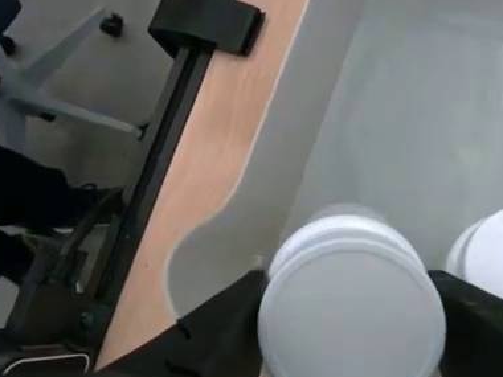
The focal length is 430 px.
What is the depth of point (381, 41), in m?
0.204
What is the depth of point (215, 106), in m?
0.219
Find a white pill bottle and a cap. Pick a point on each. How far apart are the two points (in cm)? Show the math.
White pill bottle: at (352, 320), depth: about 8.3 cm
Cap: at (334, 244), depth: about 8.2 cm
Offset across the image: about 1.5 cm
Depth offset = 8.3 - 8.2 = 0.1 cm
Total distance = sqrt(offset across the image^2 + depth offset^2) = sqrt(1.5^2 + 0.1^2) = 1.5 cm
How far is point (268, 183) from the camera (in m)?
0.163
